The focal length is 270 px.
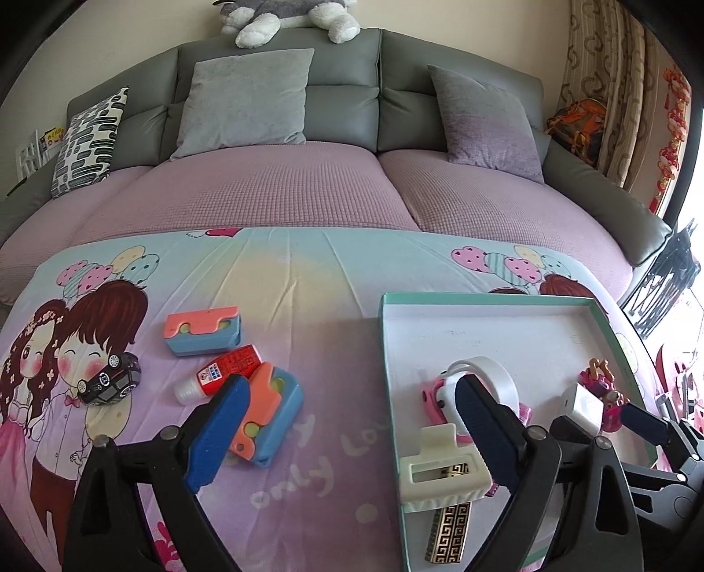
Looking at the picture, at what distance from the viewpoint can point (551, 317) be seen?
0.837ft

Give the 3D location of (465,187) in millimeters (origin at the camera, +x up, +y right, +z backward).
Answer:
(255, 252, -517)

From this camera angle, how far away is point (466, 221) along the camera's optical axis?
1.447ft

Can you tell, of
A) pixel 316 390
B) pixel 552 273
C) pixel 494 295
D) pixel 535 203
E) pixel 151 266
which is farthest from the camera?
pixel 535 203

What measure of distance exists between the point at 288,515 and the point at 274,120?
80.6 centimetres

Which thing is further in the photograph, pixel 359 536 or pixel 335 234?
pixel 335 234

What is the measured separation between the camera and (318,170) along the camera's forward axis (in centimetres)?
50.4

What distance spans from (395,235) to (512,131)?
2.404ft

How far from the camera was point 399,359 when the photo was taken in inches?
8.41

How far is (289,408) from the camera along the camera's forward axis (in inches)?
6.68

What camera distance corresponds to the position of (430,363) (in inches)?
8.37

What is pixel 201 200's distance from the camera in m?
0.40

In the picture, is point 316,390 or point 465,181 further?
point 465,181

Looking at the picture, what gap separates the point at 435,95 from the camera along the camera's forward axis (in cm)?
70.8

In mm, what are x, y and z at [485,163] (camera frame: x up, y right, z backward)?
(420, 405, -665)

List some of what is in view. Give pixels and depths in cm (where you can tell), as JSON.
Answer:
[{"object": "wall", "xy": [145, 22]}, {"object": "patterned curtain", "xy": [616, 79]}, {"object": "grey sofa", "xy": [343, 88], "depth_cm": 70.0}, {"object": "pink cover", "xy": [273, 188], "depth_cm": 43.4}]

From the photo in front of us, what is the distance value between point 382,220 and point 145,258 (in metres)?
0.35

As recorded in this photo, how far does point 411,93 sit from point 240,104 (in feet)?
1.86
